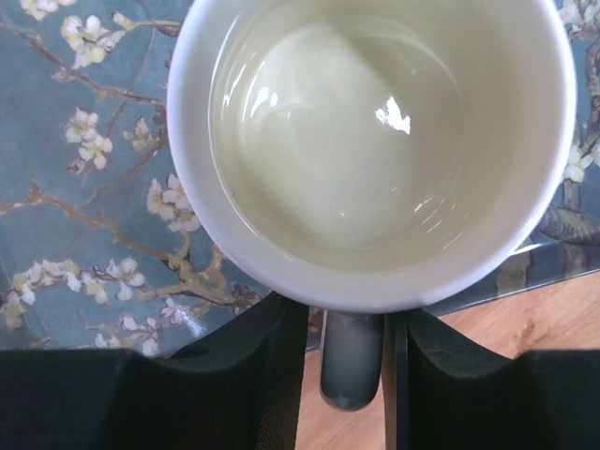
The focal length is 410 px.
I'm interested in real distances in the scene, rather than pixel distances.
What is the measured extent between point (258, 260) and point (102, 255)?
11.7cm

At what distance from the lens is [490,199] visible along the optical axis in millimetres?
101

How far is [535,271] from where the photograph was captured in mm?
164

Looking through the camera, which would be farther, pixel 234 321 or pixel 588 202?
pixel 588 202

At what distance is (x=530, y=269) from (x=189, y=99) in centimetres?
15.1

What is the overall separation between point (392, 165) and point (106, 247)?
131mm

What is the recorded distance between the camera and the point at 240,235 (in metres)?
0.098

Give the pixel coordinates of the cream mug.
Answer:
(361, 140)

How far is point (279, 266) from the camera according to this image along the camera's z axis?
9.7 centimetres

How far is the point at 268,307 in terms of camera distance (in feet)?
0.342

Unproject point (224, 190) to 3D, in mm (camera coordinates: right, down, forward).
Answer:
(-18, -8, 100)

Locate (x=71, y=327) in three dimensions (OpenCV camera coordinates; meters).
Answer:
(-0.102, 0.046, 0.192)

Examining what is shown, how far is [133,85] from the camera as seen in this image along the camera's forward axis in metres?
0.174

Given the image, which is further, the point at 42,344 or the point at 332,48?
the point at 42,344

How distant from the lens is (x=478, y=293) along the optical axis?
0.543 feet

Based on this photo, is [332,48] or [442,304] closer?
[332,48]

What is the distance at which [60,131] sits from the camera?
0.589ft

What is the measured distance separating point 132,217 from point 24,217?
46 millimetres
